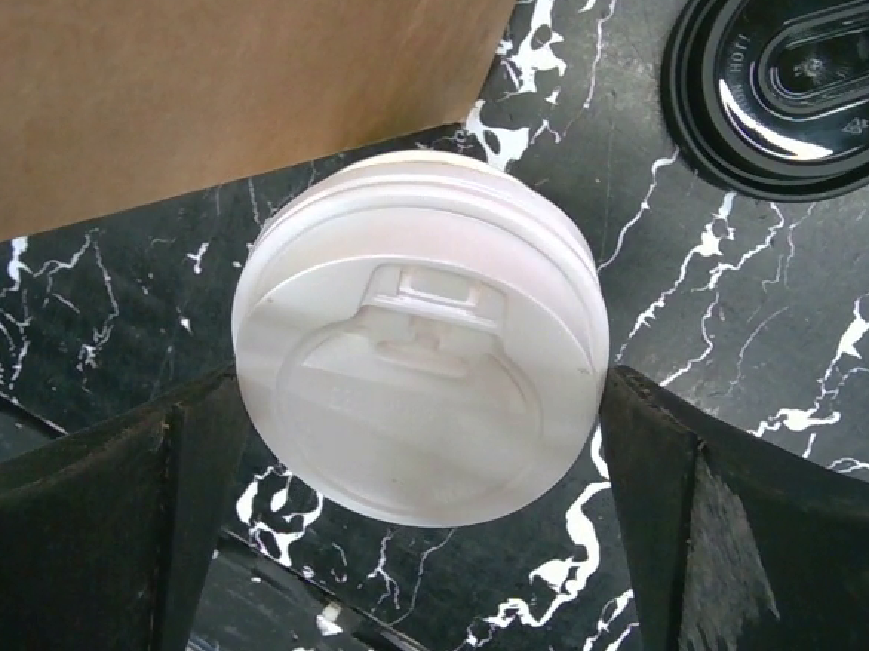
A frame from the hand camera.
For a 120 mm opening, is the white sip lid @ <420, 310> narrow enough? (yes/no)
Yes.
Depth-wise, which is further back, the round black plastic lid @ <813, 43> or the white sip lid @ <420, 310>?
The round black plastic lid.
